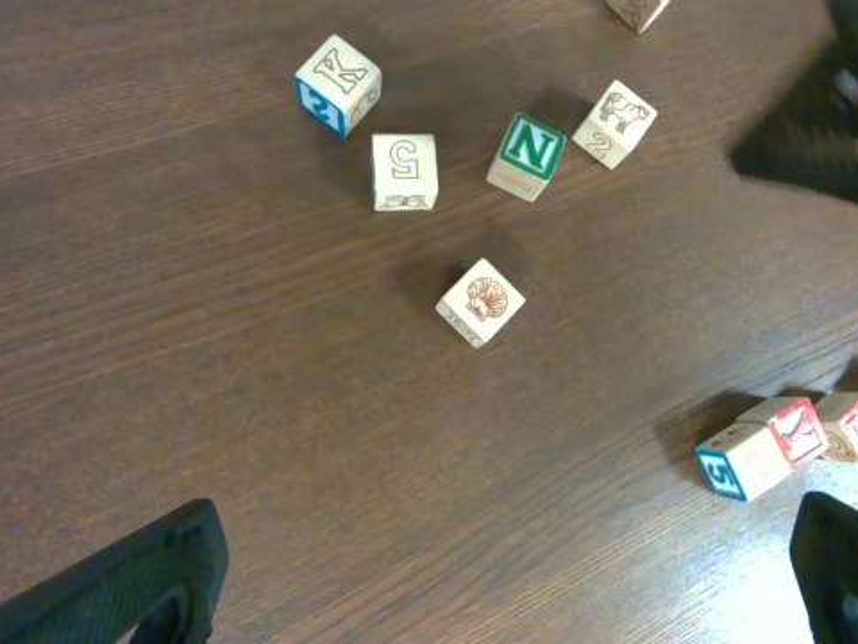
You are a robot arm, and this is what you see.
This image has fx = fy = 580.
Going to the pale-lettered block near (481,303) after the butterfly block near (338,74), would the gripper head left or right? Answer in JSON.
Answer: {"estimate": "right"}
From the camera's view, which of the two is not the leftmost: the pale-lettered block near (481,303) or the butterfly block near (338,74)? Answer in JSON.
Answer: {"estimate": "the pale-lettered block"}
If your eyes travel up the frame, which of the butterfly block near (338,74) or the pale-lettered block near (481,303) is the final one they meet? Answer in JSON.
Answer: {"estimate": "the butterfly block"}
